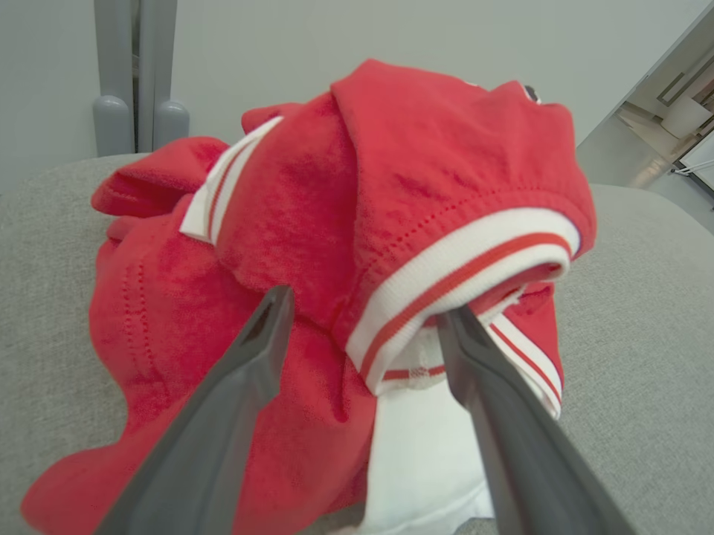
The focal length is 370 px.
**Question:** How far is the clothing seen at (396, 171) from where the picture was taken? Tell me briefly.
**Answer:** Roughly 3.8 inches.

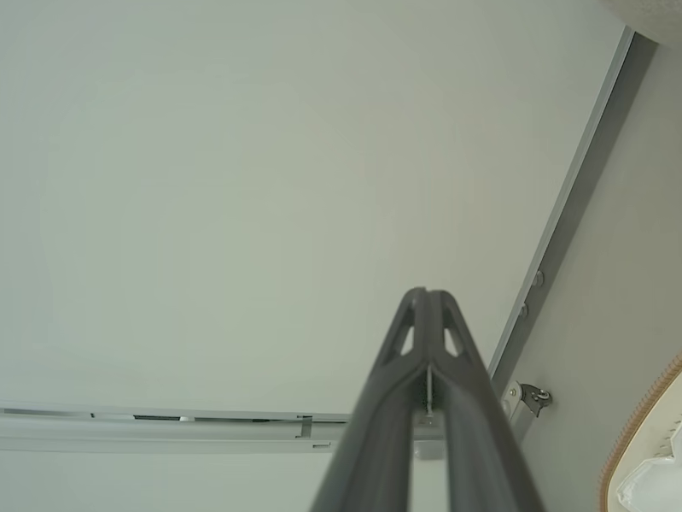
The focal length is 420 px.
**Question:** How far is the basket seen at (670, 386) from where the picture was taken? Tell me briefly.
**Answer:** Roughly 14.4 inches.

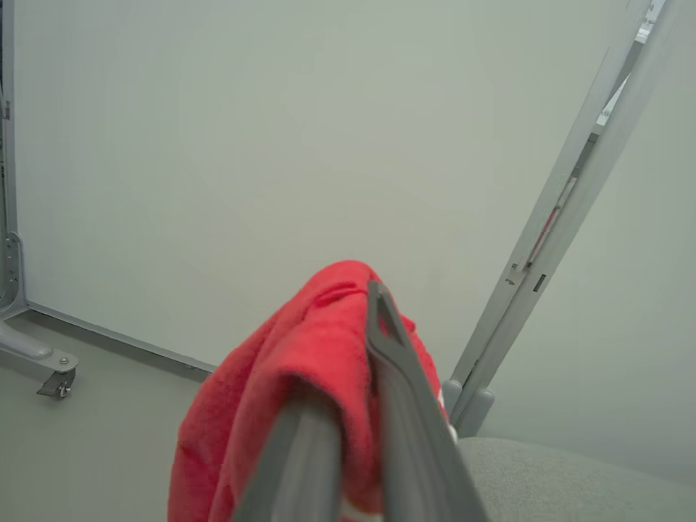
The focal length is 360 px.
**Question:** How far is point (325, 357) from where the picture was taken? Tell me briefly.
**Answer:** Roughly 2.9 inches.

